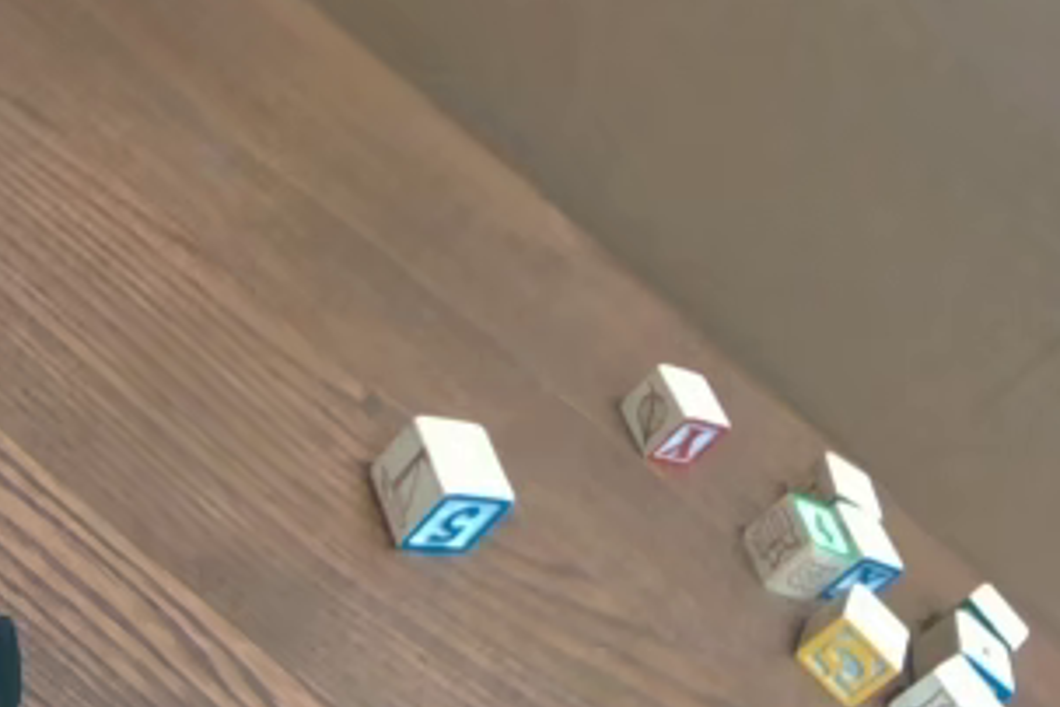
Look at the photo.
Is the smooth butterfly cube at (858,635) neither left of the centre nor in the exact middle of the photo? yes
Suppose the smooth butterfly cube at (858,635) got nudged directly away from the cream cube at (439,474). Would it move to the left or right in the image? right
